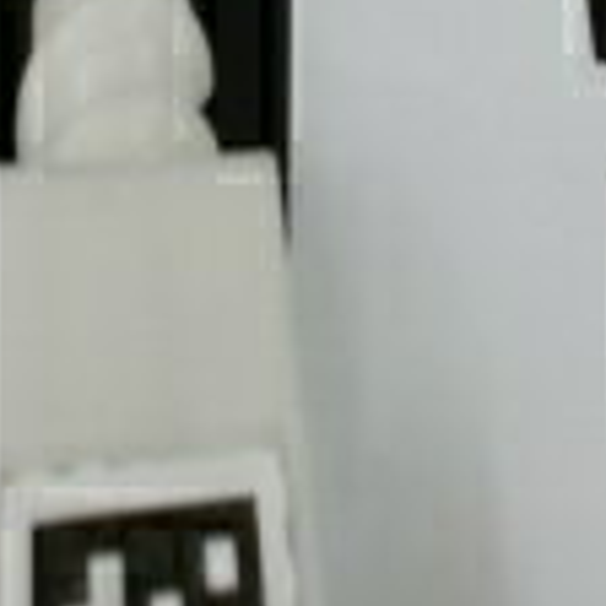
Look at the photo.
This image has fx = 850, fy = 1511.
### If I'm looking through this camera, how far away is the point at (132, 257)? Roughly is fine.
83 millimeters

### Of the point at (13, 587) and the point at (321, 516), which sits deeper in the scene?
The point at (321, 516)

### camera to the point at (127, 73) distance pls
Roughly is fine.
97 millimeters

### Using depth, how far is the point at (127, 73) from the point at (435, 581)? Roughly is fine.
53 millimeters

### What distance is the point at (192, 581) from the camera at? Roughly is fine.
73 millimeters

